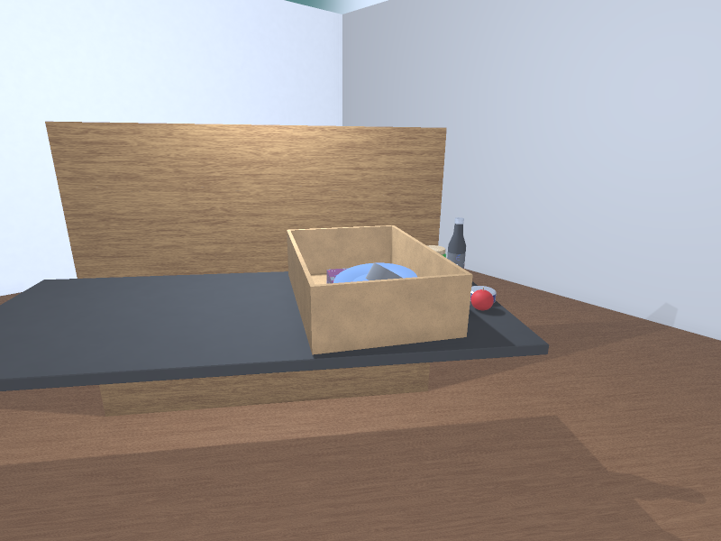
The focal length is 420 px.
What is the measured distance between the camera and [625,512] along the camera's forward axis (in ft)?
4.771

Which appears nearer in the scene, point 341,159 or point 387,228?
point 387,228

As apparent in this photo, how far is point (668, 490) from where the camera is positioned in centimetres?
154.6

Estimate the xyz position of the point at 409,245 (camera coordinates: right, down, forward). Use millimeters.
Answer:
(164, -83, 1407)

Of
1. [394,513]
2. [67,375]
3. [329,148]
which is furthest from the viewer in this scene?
[329,148]

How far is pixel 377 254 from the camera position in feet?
5.222

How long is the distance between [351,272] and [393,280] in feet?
1.140

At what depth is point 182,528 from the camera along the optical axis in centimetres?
137.3

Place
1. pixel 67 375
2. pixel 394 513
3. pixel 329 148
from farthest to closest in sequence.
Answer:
pixel 329 148, pixel 394 513, pixel 67 375

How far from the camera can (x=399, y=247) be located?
1.504m

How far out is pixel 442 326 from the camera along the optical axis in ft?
3.467

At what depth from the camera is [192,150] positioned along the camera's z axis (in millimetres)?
1622

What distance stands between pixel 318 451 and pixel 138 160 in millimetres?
1347

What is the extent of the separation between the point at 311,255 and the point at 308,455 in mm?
816

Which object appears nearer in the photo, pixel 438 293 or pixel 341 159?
pixel 438 293

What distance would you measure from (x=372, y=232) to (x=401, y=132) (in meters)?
0.465

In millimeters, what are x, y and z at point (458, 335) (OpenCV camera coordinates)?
(251, 167, 1078)

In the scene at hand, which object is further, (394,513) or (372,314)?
(394,513)

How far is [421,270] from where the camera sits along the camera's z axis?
132.2cm

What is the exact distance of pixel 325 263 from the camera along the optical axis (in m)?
1.551

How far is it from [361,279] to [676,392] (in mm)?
1917

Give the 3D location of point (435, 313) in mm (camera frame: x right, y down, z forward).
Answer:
(186, 106, 1040)

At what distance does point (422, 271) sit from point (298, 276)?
1.283 ft
